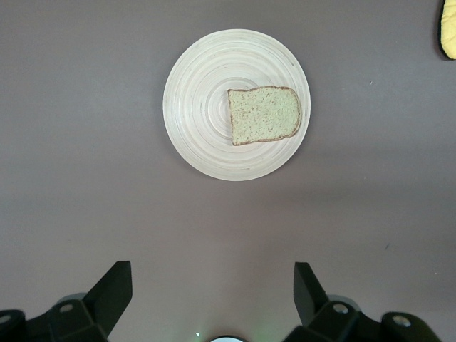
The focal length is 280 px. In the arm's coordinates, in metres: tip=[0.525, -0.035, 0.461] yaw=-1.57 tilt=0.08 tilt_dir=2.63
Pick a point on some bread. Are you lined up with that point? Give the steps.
Bread: at (265, 113)
Going straight down, the gripper lands at: (233, 171)
Gap right in the picture ≈ 0.067 m
Gap up in the picture ≈ 0.122 m
Picture right, in the arm's axes = (cos(yaw), sin(yaw)) = (cos(-1.57), sin(-1.57)) = (0.001, -1.000)
Picture up, in the arm's axes = (-sin(yaw), cos(yaw)) = (1.000, 0.001)
Move = gap right × picture right + gap up × picture up = 0.067 × (0.001, -1.000) + 0.122 × (1.000, 0.001) = (0.122, -0.067) m
Target = tip + move = (0.525, -0.035) + (0.122, -0.067) = (0.647, -0.102) m
Distance to move = √(0.122² + (-0.067)²) = 0.139 m
Lined up (within 0.02 m)? 0.139 ≥ 0.02, so no
